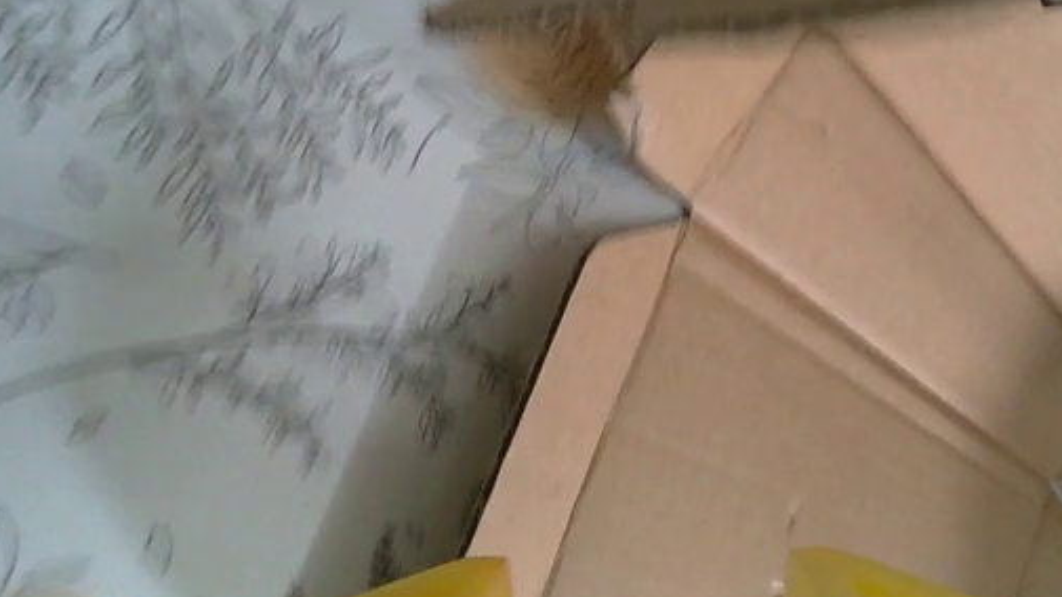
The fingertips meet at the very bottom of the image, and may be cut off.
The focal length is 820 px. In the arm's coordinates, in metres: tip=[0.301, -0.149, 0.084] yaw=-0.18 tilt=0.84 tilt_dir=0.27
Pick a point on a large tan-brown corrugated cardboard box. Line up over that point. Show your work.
Large tan-brown corrugated cardboard box: pixel (981, 261)
Spot straight below the gripper: (367, 460)
Gap right in the image ≈ 0.192 m
Gap up in the image ≈ 0.023 m
Image right, in the arm's axes = (cos(yaw), sin(yaw)) = (cos(-0.18), sin(-0.18)) = (0.984, -0.179)
Image up, in the arm's axes = (-sin(yaw), cos(yaw)) = (0.179, 0.984)
Move = gap right × image right + gap up × image up = 0.192 × (0.984, -0.179) + 0.023 × (0.179, 0.984) = (0.193, -0.012) m
Goal = tip + move = (0.301, -0.149) + (0.193, -0.012) = (0.494, -0.161) m
Distance to move = √(0.193² + (-0.012)²) = 0.193 m
Lined up to begin with (within 0.02 m)? 0.193 ≥ 0.02, so no
